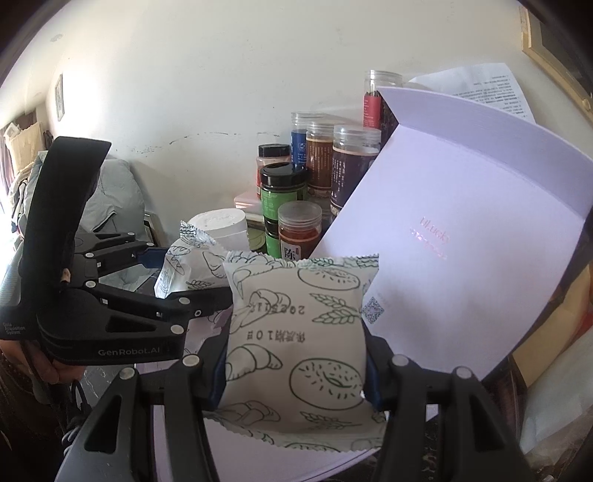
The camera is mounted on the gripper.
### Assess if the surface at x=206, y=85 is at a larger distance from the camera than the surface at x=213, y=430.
yes

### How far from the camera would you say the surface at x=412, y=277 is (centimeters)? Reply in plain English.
I'd say 17.0 cm.

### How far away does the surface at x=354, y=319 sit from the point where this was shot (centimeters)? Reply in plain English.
Estimated at 8.7 cm.

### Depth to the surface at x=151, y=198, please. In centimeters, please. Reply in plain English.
The camera is 70.6 cm from the surface at x=151, y=198.

